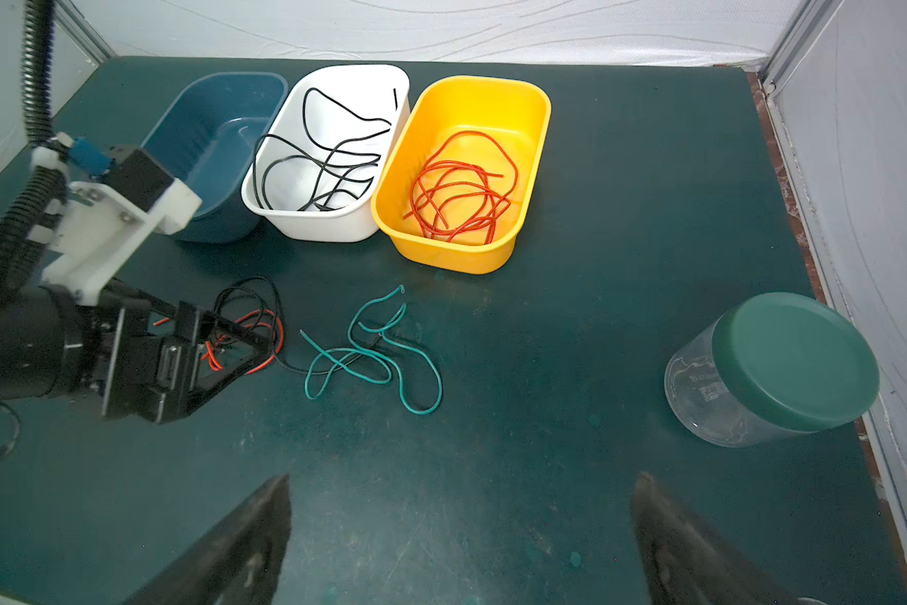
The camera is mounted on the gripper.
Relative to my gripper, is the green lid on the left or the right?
right
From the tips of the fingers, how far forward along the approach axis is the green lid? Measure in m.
0.108
